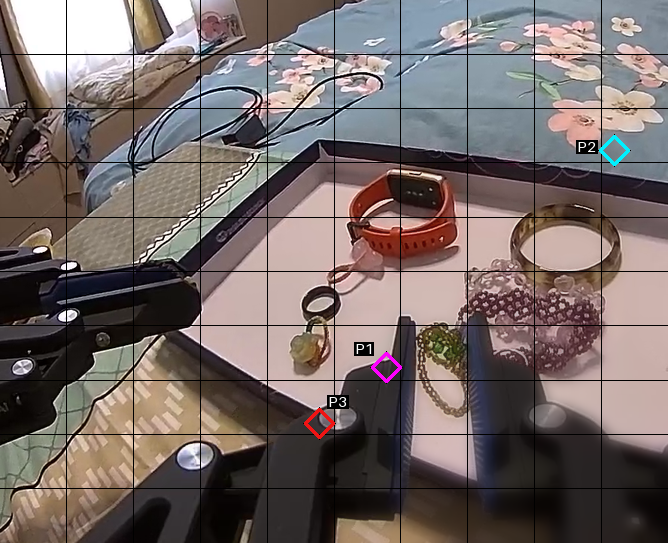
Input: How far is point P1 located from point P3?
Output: 25 millimeters
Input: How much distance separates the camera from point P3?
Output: 84 millimeters
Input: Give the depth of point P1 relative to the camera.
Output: 103 millimeters
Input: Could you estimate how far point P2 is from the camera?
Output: 378 millimeters
